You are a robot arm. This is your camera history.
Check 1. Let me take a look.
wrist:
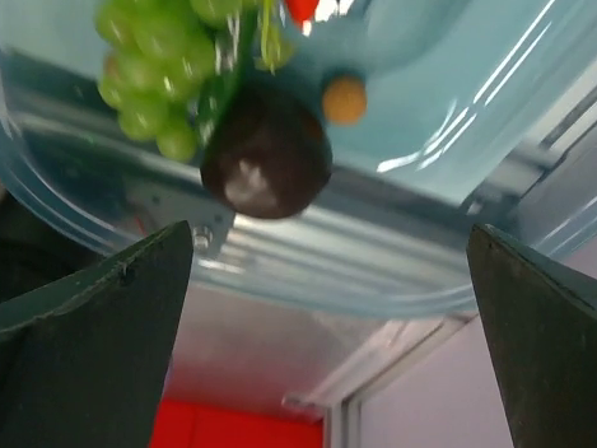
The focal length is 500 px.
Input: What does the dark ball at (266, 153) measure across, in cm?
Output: I'd put it at 5.9 centimeters.
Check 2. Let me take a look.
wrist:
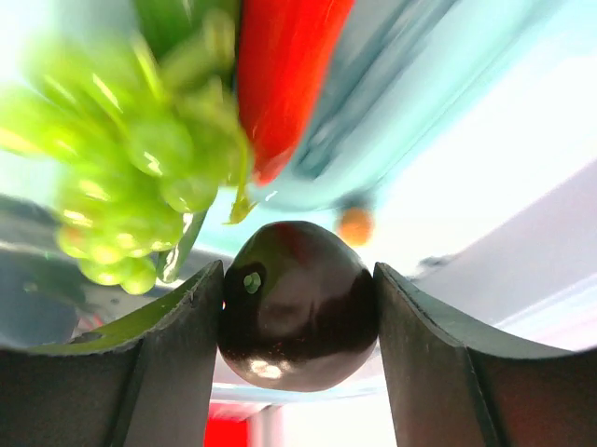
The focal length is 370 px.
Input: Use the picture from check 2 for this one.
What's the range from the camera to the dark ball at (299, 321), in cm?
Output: Roughly 12.4 centimeters from the viewpoint.
